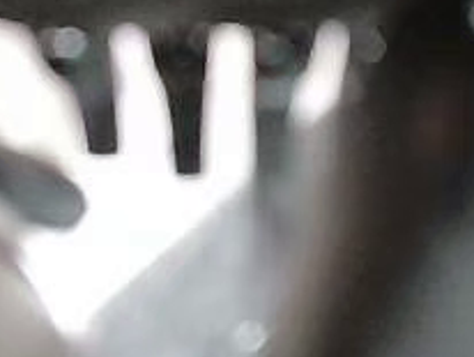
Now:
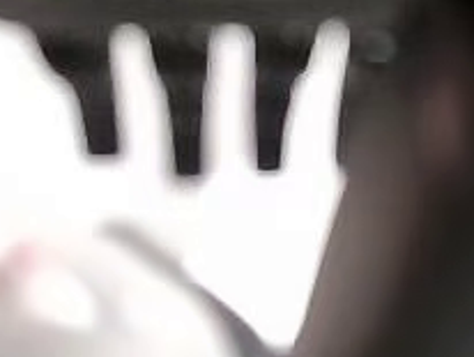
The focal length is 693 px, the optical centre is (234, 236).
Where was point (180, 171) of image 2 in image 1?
on the gripper
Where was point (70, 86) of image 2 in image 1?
on the gripper
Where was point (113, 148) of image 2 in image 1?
on the gripper
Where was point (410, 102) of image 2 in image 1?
on the gripper
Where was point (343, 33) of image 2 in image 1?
on the gripper
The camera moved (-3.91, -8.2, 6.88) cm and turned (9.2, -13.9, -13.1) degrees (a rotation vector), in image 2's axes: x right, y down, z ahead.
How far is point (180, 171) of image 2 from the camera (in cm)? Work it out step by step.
Same point in image 1: it moves with the camera, so can't triangulate
Depth by eye: about 12.9 cm
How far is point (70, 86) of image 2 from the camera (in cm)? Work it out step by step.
Same point in image 1: it moves with the camera, so can't triangulate
Depth by eye: about 11.5 cm
